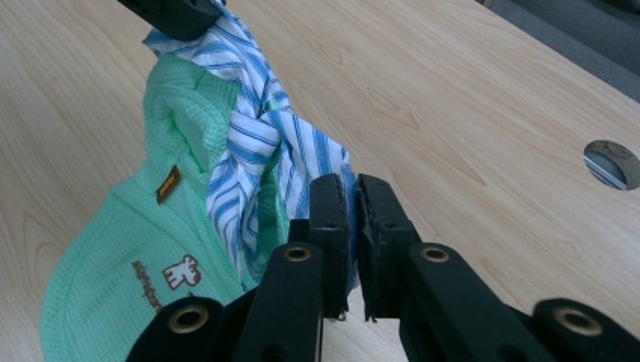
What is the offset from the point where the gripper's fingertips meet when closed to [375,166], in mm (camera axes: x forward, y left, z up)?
(154, -36, 18)

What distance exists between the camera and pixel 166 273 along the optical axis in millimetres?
219

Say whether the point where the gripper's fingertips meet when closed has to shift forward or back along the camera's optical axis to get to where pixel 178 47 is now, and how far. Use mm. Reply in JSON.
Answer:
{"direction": "forward", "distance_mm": 27}

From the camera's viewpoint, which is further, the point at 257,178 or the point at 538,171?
the point at 538,171

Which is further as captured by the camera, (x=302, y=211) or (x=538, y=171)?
(x=538, y=171)

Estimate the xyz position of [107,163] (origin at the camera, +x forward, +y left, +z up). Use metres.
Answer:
(0.260, 0.168, 0.014)

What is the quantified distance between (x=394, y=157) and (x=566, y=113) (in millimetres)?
172

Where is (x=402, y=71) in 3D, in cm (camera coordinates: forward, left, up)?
(31.5, -8.0, 10.5)

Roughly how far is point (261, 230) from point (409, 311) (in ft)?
0.185

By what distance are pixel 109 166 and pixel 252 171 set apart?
21.3 centimetres

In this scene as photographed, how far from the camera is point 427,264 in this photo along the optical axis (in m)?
0.065

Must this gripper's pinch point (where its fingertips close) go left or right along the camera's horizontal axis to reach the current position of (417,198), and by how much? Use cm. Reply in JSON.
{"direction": "right", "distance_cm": 6.7}

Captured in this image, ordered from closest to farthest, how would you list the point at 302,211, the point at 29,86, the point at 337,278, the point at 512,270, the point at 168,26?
the point at 337,278, the point at 302,211, the point at 168,26, the point at 512,270, the point at 29,86

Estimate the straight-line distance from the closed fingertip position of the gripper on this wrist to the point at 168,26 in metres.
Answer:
0.096

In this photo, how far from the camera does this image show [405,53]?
32.7 cm

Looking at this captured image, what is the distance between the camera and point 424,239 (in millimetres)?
240

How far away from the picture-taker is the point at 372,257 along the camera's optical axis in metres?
0.076

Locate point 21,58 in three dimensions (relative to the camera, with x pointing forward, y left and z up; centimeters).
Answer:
(30.6, 27.9, 11.5)

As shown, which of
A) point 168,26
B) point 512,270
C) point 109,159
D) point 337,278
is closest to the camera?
point 337,278

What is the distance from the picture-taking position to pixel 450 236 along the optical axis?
24.2cm

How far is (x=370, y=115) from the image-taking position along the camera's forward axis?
11.41 inches

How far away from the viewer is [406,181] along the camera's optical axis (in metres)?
0.261

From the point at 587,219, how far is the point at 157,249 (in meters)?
0.321

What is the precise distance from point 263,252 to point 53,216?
21.6cm

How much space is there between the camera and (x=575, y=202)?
0.258 m

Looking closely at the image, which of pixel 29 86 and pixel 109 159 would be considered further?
pixel 29 86

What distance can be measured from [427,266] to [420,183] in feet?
0.675
